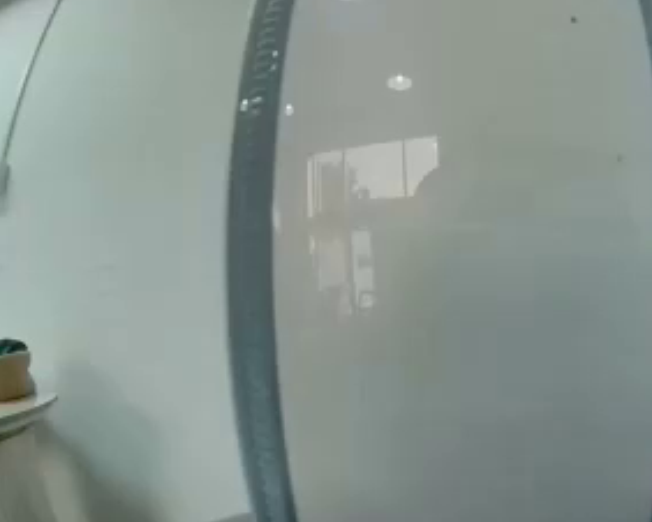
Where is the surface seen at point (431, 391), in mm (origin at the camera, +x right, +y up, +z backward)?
(14, -19, -46)

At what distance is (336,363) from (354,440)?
0.041 ft

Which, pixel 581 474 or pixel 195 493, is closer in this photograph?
pixel 581 474

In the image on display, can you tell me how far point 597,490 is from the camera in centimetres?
3.6

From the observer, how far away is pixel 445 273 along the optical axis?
1.83 inches

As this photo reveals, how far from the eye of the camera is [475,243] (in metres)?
0.045

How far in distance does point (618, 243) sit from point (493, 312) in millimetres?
22

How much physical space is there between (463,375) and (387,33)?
5.4cm

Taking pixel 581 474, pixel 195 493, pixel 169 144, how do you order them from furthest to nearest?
pixel 169 144 > pixel 195 493 > pixel 581 474

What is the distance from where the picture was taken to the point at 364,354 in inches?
1.97

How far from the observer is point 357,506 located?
5.0 cm

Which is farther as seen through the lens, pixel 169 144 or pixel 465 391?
pixel 169 144

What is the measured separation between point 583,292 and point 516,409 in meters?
0.020

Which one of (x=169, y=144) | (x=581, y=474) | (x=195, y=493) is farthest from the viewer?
(x=169, y=144)

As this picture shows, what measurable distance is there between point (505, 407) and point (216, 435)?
85.9 centimetres

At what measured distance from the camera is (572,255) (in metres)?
0.041

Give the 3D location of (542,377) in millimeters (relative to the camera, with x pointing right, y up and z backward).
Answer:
(30, -16, -41)

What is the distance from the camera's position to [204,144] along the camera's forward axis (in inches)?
35.02

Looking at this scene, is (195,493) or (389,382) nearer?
(389,382)

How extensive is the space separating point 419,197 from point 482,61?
2.3 centimetres

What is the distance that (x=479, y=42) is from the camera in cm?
4.7

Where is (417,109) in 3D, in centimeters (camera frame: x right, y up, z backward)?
(1.2, 2.3, -4.9)

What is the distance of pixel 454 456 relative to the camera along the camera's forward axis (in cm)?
4.5
